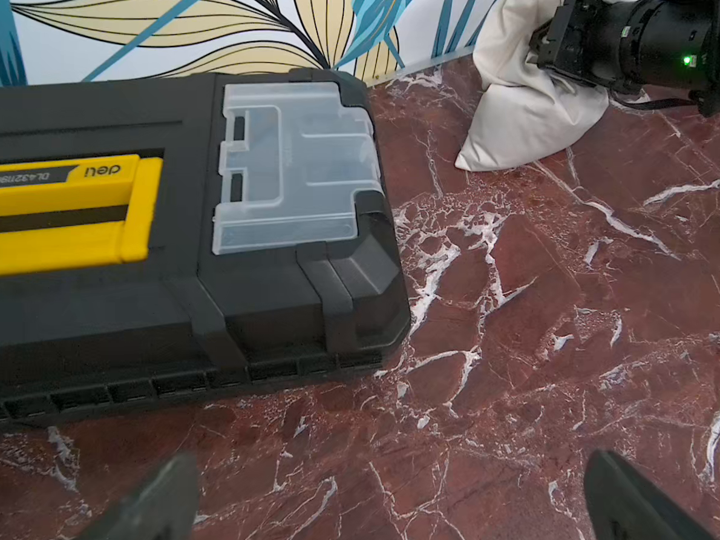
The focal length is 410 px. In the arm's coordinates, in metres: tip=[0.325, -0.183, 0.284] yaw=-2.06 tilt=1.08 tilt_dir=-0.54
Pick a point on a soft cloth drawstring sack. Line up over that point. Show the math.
Soft cloth drawstring sack: pixel (506, 90)
Where the gripper would land: (359, 519)
Error right in the image ≈ 0.140 m
Error up in the image ≈ 0.359 m
Image right, in the arm's axes = (cos(yaw), sin(yaw)) = (cos(-2.06), sin(-2.06)) = (-0.470, -0.883)
Image up, in the arm's axes = (-sin(yaw), cos(yaw)) = (0.883, -0.470)
Move = error right × image right + error up × image up = 0.140 × (-0.470, -0.883) + 0.359 × (0.883, -0.470) = (0.251, -0.292) m
New position = tip + move = (0.325, -0.183) + (0.251, -0.292) = (0.576, -0.475) m
Distance to move = √(0.251² + (-0.292)²) = 0.385 m
Lined up to begin with (within 0.02 m)? 0.385 ≥ 0.02, so no
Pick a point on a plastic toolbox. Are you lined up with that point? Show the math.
Plastic toolbox: pixel (62, 328)
Where the gripper would land: (359, 519)
Error right in the image ≈ -0.160 m
Error up in the image ≈ 0.071 m
Image right, in the arm's axes = (cos(yaw), sin(yaw)) = (cos(-2.06), sin(-2.06)) = (-0.470, -0.883)
Image up, in the arm's axes = (-sin(yaw), cos(yaw)) = (0.883, -0.470)
Move = error right × image right + error up × image up = -0.160 × (-0.470, -0.883) + 0.071 × (0.883, -0.470) = (0.138, 0.108) m
New position = tip + move = (0.325, -0.183) + (0.138, 0.108) = (0.463, -0.075) m
Distance to move = √(0.138² + 0.108²) = 0.175 m
Lined up (within 0.02 m)? 0.175 ≥ 0.02, so no
